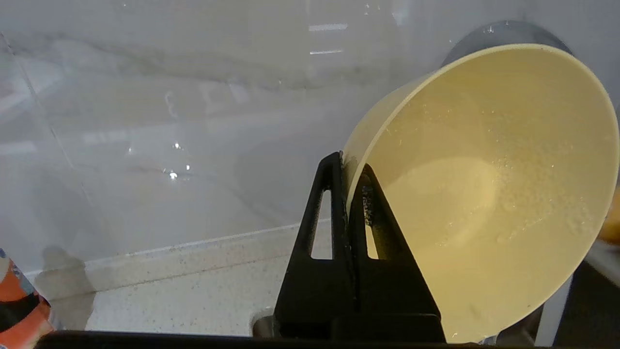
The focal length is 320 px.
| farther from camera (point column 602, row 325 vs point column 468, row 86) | point column 602, row 325 |
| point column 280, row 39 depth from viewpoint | 12.4 inches |
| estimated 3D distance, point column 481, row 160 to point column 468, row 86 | 1.8 inches |
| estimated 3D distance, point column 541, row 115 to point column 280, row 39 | 9.6 inches |
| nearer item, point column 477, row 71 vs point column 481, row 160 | point column 477, row 71 |
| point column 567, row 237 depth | 5.9 inches |
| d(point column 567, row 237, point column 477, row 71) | 3.6 inches |
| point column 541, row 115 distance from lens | 5.7 inches |
